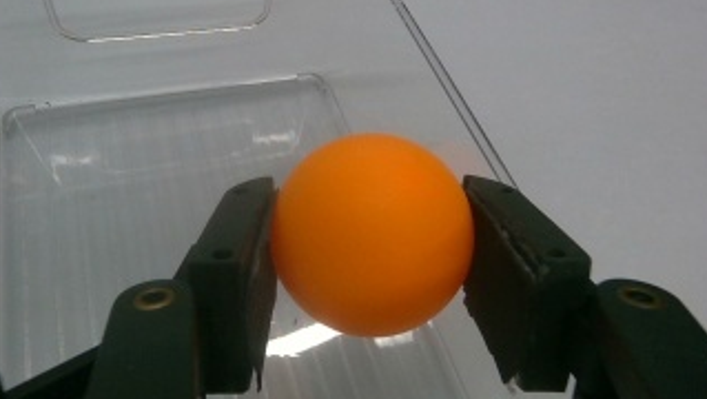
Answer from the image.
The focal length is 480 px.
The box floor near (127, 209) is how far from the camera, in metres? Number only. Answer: 0.192
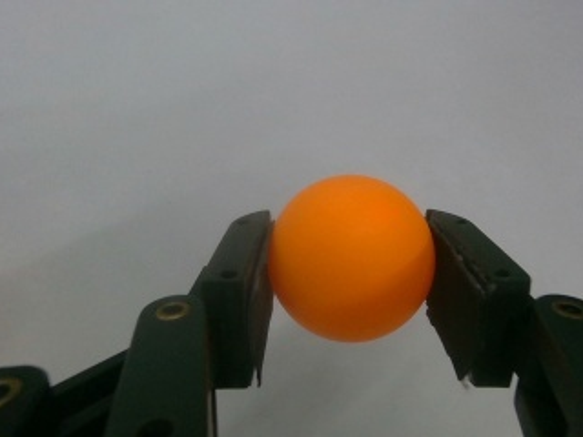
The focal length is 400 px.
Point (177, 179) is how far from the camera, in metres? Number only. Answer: 0.188
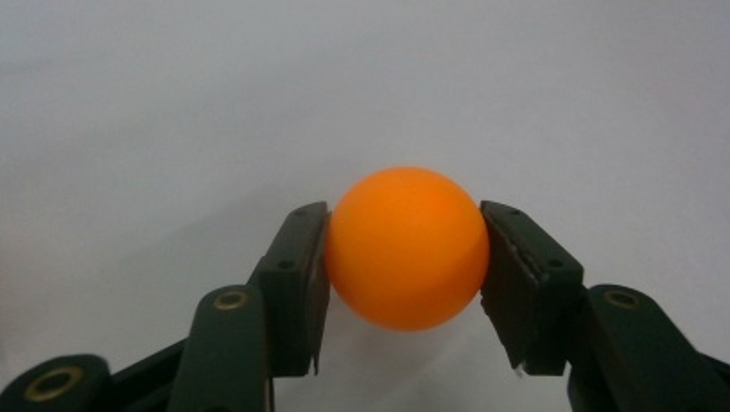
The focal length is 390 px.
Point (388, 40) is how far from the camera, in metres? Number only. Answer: 0.197
